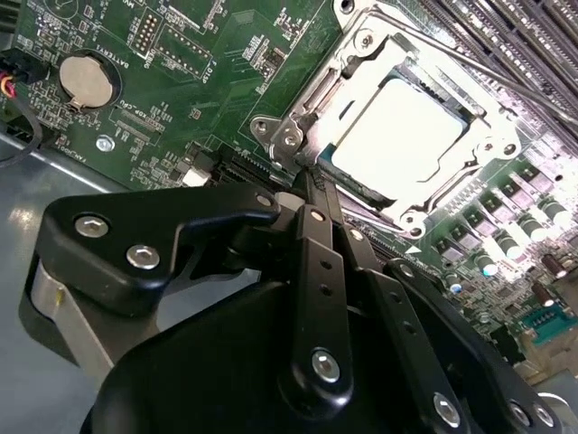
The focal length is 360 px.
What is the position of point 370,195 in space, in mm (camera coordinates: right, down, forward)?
(39, -9, 168)

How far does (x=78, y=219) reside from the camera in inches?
2.97

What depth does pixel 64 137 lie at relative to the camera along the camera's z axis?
0.16 meters

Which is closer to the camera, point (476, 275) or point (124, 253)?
point (124, 253)

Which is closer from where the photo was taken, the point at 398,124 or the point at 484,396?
the point at 484,396

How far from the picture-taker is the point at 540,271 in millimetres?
198

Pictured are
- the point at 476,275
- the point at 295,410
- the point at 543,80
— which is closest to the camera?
the point at 295,410

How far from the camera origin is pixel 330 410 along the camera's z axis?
0.199ft

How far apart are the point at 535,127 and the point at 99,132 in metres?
0.19

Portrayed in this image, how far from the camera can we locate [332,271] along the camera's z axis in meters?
0.09

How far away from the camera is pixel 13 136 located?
0.15m

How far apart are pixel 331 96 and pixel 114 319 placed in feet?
0.36

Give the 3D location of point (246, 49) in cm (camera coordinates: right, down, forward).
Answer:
(-1.6, -6.3, 13.7)

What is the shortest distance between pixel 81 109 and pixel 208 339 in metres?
0.12

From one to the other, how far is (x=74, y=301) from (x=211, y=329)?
0.092 feet

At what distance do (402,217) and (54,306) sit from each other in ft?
0.47

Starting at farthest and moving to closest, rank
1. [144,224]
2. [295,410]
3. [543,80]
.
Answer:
[543,80]
[144,224]
[295,410]

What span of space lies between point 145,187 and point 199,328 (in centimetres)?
12.0

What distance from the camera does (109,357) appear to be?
64 millimetres

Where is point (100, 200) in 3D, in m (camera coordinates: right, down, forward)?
(-0.044, -0.003, 0.083)

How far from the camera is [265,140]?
15.6 cm

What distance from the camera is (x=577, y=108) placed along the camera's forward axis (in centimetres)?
14.5
